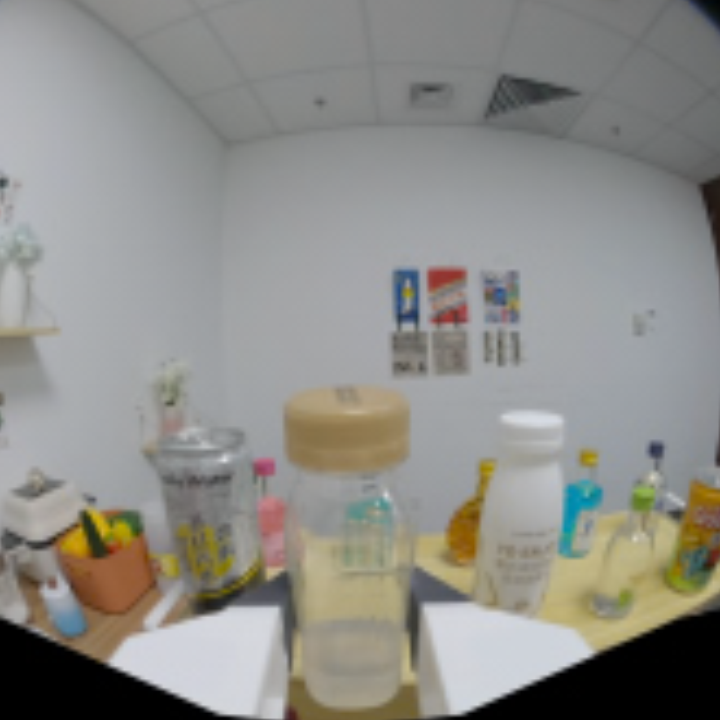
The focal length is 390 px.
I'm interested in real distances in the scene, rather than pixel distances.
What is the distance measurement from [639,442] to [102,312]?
2.851m

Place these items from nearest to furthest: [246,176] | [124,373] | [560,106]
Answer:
[124,373]
[560,106]
[246,176]

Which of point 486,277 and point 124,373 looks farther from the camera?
point 486,277

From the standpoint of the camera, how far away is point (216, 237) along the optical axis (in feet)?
6.403

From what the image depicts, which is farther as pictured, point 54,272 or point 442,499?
point 442,499

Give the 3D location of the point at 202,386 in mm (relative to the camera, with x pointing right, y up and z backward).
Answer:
(-783, -124, -1791)

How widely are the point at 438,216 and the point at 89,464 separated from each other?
6.458 ft

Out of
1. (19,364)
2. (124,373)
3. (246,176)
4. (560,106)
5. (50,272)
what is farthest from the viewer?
(246,176)

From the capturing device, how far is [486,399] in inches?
77.46

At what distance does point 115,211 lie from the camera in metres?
1.090

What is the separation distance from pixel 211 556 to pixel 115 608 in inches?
26.14

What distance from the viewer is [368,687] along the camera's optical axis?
0.306ft

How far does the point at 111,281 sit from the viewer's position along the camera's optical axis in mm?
1101

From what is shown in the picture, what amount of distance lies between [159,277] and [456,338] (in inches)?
57.77

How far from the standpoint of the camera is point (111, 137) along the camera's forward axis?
978mm

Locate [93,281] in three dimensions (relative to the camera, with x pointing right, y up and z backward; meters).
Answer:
(-0.861, 0.275, -1.006)

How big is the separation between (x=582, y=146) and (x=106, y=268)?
268.0 cm

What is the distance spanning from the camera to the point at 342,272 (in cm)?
200.0

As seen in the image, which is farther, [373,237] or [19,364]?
[373,237]

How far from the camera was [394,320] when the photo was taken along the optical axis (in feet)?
6.530

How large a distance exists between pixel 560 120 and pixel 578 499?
2309 millimetres

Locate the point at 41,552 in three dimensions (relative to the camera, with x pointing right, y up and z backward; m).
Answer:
(-0.657, -0.385, -0.493)

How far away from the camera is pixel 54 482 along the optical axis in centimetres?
65.4
